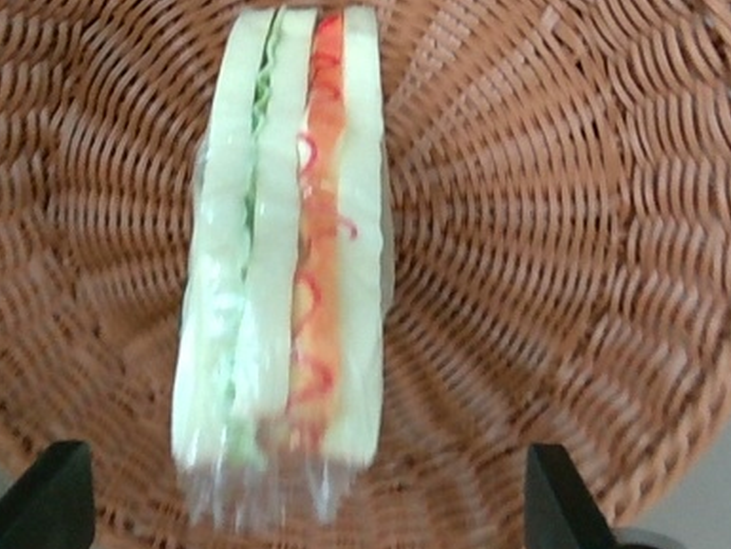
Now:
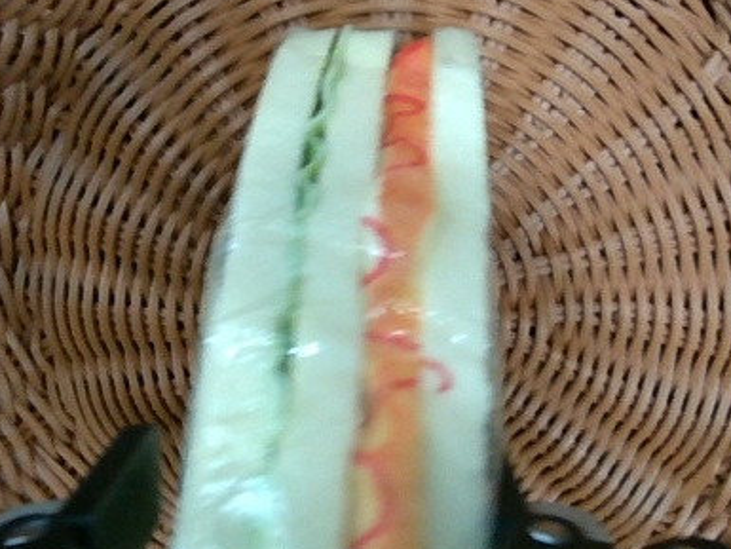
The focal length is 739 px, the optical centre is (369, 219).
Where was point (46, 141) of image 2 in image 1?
[64, 105]
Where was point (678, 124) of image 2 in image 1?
[526, 62]
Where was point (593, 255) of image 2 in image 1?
[470, 165]
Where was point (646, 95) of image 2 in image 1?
[500, 41]
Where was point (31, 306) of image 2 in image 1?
[60, 232]
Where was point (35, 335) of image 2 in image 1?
[65, 252]
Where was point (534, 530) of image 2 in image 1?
on the gripper
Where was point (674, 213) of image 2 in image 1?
[530, 130]
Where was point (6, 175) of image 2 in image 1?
[37, 132]
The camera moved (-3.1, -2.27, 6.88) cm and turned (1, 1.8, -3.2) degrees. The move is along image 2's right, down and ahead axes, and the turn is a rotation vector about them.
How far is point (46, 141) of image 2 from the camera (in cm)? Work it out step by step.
Match in image 1: (64, 105)
Lens distortion: small
With the camera's turn undone = (64, 105) rotated by (-1, -1.8, 3.2) degrees = (44, 99)
Parallax in y = 99 - 141 = -42 px
Pixels from centre = 99 - 219 = -120 px
Depth = (focal length * move down - pixels from centre * move ahead) / parallax = (739 * (-2.27) - (-120) * 6.88) / (-42) = (-1677.53 - (-825.6)) / (-42) = -851.93 / (-42) = 20.3 cm
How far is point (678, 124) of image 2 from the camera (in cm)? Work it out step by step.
Match in image 1: (526, 62)
Lens distortion: small
With the camera's turn undone = (526, 62) rotated by (-1, -1.8, 3.2) degrees = (509, 85)
Parallax in x = 509 - 678 = -169 px
Pixels from centre = 509 - 369 = 140 px
Depth = (focal length * move right - pixels from centre * move ahead) / parallax = (739 * (-3.1) - 140 * 6.88) / (-169) = (-2290.9 - 963.2) / (-169) = -3254.1 / (-169) = 19.3 cm
